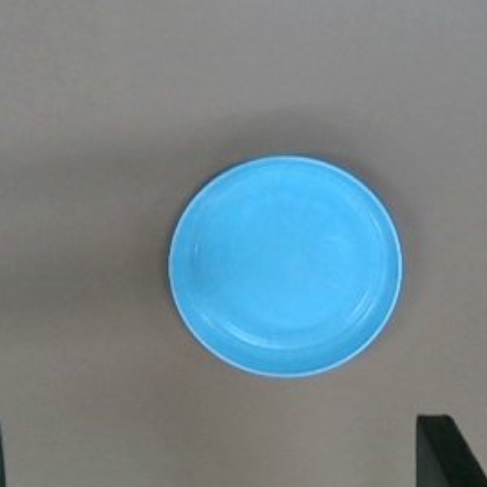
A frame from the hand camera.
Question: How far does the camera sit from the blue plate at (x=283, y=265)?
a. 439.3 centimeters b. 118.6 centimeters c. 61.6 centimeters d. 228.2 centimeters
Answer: c

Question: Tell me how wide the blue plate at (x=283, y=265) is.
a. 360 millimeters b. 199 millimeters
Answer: b

